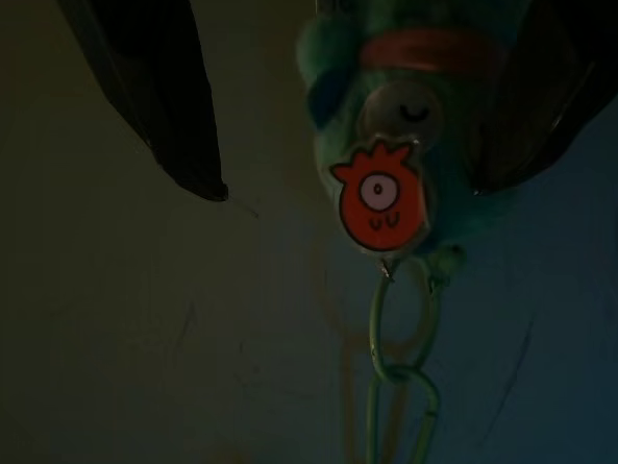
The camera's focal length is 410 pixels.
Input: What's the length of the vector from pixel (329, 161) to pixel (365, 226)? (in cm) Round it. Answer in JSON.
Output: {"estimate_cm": 2}
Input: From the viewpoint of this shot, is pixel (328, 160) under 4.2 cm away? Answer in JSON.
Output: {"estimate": false}
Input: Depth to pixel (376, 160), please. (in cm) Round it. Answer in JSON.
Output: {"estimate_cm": 10}
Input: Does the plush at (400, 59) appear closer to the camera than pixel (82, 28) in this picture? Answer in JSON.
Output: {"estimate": false}
